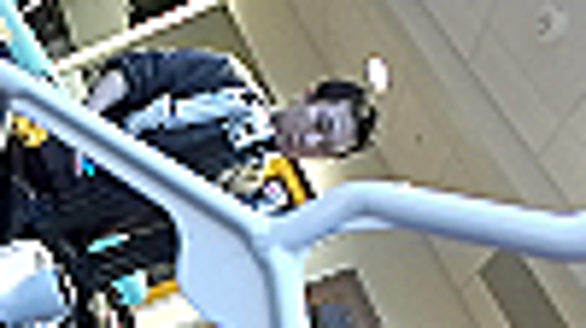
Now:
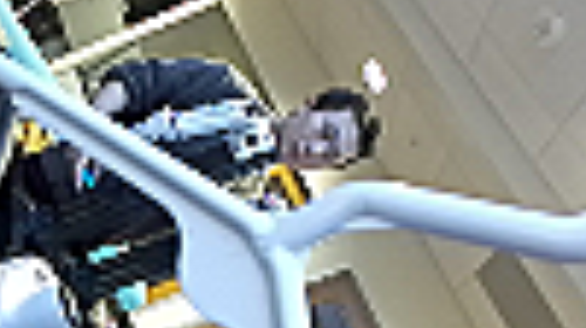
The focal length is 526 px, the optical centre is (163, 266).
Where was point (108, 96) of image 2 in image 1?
[108, 85]
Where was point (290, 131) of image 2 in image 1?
[286, 121]
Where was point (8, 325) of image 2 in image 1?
[7, 307]
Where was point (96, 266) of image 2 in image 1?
[96, 254]
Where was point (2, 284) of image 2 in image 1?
[2, 265]
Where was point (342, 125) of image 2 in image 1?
[337, 118]
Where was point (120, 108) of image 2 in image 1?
[120, 96]
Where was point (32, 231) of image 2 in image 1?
[32, 219]
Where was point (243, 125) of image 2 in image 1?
[241, 114]
